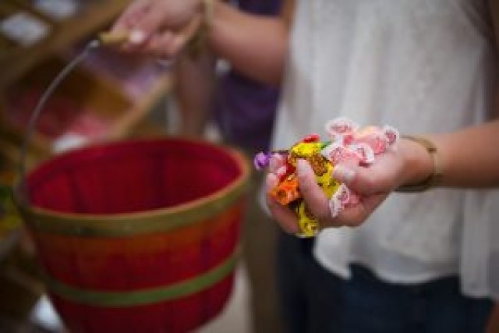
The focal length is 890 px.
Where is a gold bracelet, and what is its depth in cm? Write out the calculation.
Position in the image: (436, 164)
Edges: (421, 191), (429, 139)
Span in pixels = √((429 − 421)² + (191 − 139)²) = 53 px
Actual span ≈ 5.8 cm
Depth = focal length × actual span / span in pixels = 890 × 5.8 / 53 = 97.4 cm
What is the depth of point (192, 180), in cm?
138.5
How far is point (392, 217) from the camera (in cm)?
116.9
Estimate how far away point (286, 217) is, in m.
0.890
